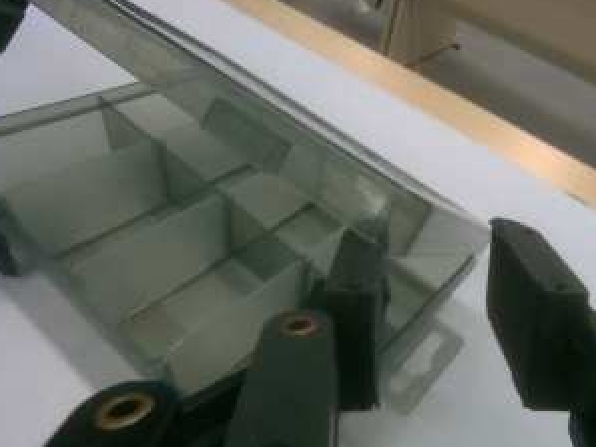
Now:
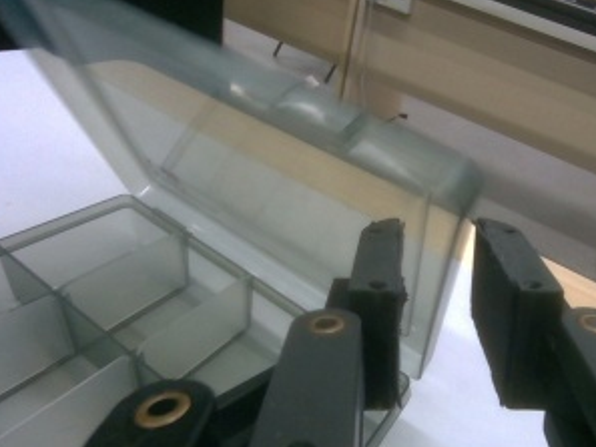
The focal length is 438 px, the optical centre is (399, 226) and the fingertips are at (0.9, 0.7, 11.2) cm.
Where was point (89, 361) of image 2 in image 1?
[178, 213]
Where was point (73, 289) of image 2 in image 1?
[168, 140]
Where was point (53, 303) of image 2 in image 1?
[150, 151]
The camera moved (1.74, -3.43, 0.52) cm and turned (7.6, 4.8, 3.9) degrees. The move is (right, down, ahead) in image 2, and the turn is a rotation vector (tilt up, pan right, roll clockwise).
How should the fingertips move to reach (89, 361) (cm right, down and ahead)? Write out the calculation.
Match in image 1: (178, 213)
Lens distortion: small
Without the rotation = (178, 213) rotated by (-7.6, -4.8, -3.9) degrees = (130, 289)
Disparity in y = 289 - 361 = -72 px
Pixels from centre = 289 - 226 = 63 px
Depth = (focal length * move down - pixels from centre * move ahead) / disparity = (438 * (-3.43) - 63 * 0.52) / (-72) = (-1502.34 - 32.76) / (-72) = -1535.1 / (-72) = 21.3 cm
Right of the camera ~ -15.3 cm
Down from the camera ~ 6.6 cm
Offset = (right, down, depth) - fingertips = (-15.3, 6.6, 21.3) - (0.9, 0.7, 11.2) = (-16.2, 5.9, 10.1) cm
Between the fingers? no
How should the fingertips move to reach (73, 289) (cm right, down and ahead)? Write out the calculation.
Match in image 1: (168, 140)
Lens distortion: small
Without the rotation = (168, 140) rotated by (-7.6, -4.8, -3.9) degrees = (119, 214)
Disparity in y = 214 - 289 = -75 px
Pixels from centre = 214 - 226 = -12 px
Depth = (focal length * move down - pixels from centre * move ahead) / disparity = (438 * (-3.43) - (-12) * 0.52) / (-75) = (-1502.34 - (-6.24)) / (-75) = -1496.1 / (-75) = 19.9 cm
Right of the camera ~ -15.0 cm
Down from the camera ~ 2.9 cm
Offset = (right, down, depth) - fingertips = (-15.0, 2.9, 19.9) - (0.9, 0.7, 11.2) = (-15.9, 2.2, 8.7) cm
Between the fingers? no
